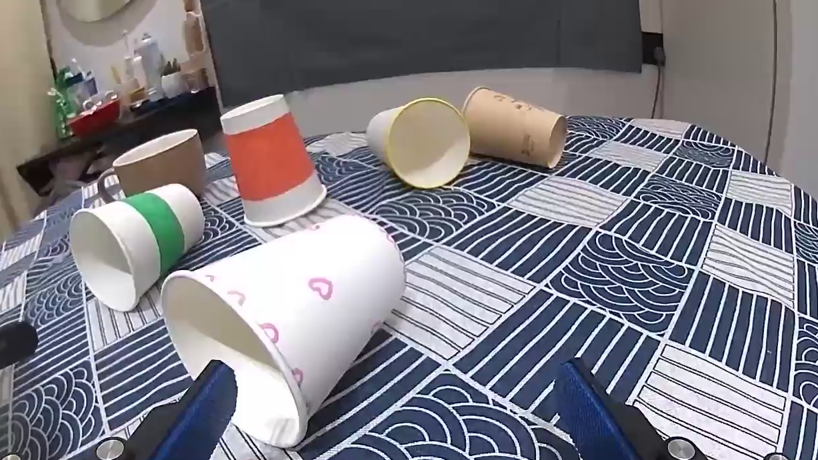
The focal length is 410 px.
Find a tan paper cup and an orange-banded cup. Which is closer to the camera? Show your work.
Tan paper cup: pixel (511, 130), depth ≈ 34.1 cm
Orange-banded cup: pixel (278, 184), depth ≈ 30.4 cm
Comparison: 30.4 < 34.1
Closer: orange-banded cup
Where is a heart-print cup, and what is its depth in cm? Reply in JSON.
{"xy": [289, 311], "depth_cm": 13.0}
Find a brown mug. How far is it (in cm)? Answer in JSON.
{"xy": [167, 160], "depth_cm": 34.6}
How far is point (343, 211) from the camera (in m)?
0.323
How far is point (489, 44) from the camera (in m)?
0.897
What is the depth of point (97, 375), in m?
0.185
